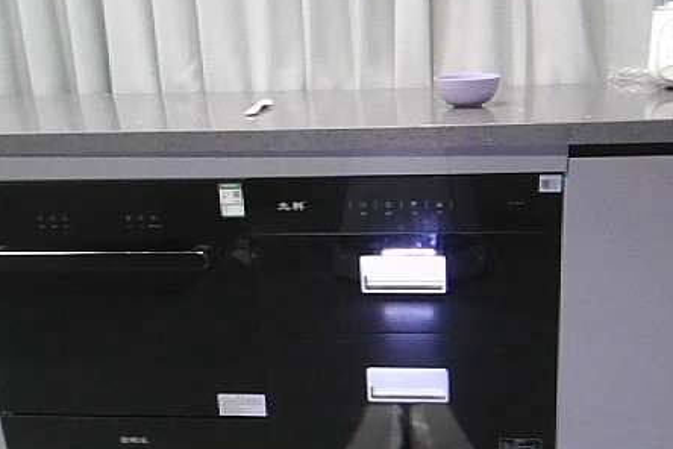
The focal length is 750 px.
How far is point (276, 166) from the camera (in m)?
1.35
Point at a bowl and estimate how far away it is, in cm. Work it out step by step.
Pixel: (461, 90)
Endpoints: (438, 90), (496, 90)
Apparent size = 496 - 438 = 58 px
Real size ≈ 11.2 cm
Distance = focal length · real size / apparent size = 750 · 11.2 / 58 = 144.8 cm
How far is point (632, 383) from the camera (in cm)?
142.9
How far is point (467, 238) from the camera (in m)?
1.36
